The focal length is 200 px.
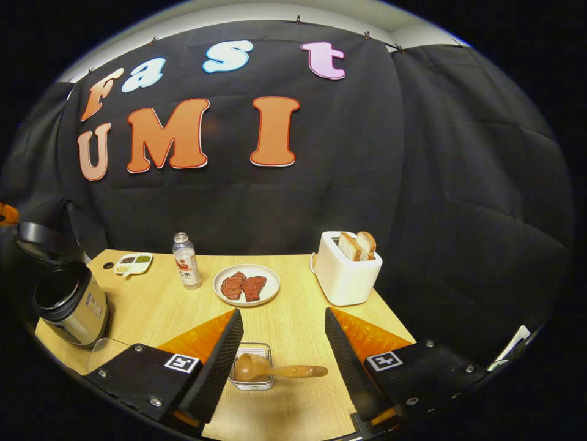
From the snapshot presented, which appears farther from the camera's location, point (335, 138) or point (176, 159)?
point (335, 138)

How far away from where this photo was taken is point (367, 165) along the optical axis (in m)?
0.750

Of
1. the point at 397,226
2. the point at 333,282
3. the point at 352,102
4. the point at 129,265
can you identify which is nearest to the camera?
the point at 333,282

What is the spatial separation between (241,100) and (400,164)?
732 millimetres

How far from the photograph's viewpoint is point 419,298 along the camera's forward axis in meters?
0.652

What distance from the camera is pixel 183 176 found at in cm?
63.6

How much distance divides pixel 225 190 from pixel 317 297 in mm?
521

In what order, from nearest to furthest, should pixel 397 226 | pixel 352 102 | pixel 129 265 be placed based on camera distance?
pixel 129 265
pixel 352 102
pixel 397 226

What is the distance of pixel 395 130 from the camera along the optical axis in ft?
2.354

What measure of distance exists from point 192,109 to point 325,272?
0.774 metres

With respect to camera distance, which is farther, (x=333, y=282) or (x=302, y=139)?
(x=302, y=139)

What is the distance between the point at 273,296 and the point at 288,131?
24.35 inches

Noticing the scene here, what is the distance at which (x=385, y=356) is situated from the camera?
0.203 feet

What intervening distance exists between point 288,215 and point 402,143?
0.648 m

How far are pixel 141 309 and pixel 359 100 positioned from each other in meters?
1.141

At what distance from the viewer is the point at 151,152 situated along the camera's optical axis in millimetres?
562

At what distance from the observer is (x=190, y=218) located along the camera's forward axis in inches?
27.72

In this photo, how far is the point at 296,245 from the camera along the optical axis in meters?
0.827

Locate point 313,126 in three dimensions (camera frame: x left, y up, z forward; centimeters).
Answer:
(-7.9, 39.8, 65.9)

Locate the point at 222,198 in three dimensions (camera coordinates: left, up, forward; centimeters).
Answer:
(26.3, 9.4, 70.0)

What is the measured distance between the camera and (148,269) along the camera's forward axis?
578 millimetres

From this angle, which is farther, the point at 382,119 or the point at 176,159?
the point at 382,119

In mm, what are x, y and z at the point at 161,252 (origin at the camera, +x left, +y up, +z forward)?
(588, -158, 730)
